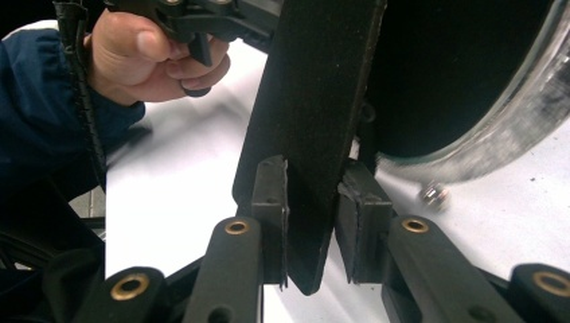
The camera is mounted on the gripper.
viewer distance to the point at (413,203) = 14 cm
viewer distance to the black stand at (309,135) = 9 cm
viewer distance to the point at (285,112) = 10 cm
